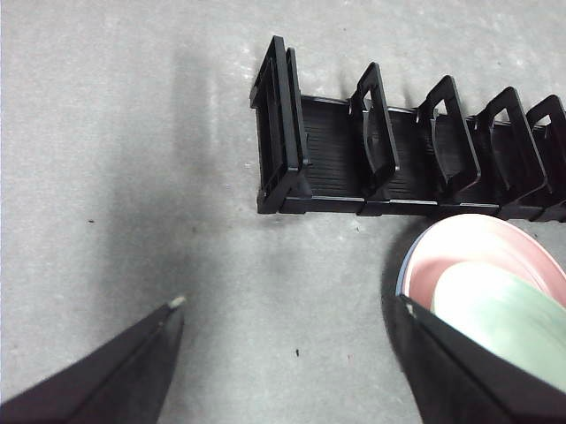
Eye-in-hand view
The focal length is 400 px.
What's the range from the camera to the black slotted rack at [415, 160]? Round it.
0.40 m
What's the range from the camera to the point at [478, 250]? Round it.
0.38 m
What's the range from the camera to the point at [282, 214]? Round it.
0.35 m
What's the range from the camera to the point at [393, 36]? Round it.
0.48 m
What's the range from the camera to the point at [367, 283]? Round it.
0.35 m
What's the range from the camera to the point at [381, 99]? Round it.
0.33 m
